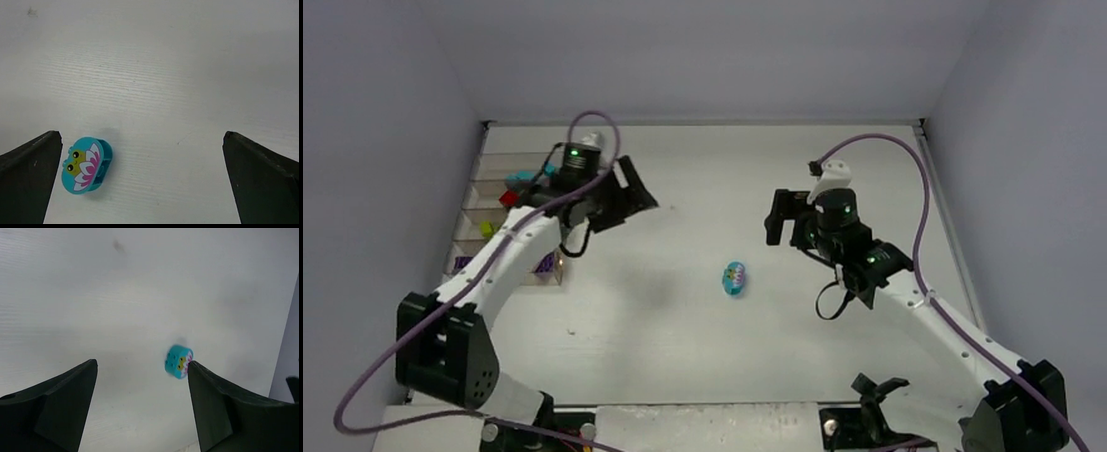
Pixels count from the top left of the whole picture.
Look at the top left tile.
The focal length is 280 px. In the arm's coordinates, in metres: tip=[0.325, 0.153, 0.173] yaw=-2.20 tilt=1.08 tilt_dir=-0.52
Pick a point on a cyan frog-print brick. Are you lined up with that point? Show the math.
Cyan frog-print brick: at (86, 166)
Spot straight below the gripper: (175, 149)
Offset right in the picture ≈ -0.092 m
Offset up in the picture ≈ -0.018 m
Picture right, in the arm's axes = (cos(yaw), sin(yaw)) = (cos(-2.20), sin(-2.20)) = (-0.589, -0.808)
Picture up, in the arm's axes = (-sin(yaw), cos(yaw)) = (0.808, -0.589)
Move = offset right × picture right + offset up × picture up = -0.092 × (-0.589, -0.808) + (-0.018) × (0.808, -0.589) = (0.040, 0.085) m
Goal = tip + move = (0.325, 0.153) + (0.040, 0.085) = (0.365, 0.238) m
Length of the move = √(0.040² + 0.085²) = 0.094 m
Lined up (within 0.02 m)? 0.094 ≥ 0.02, so no
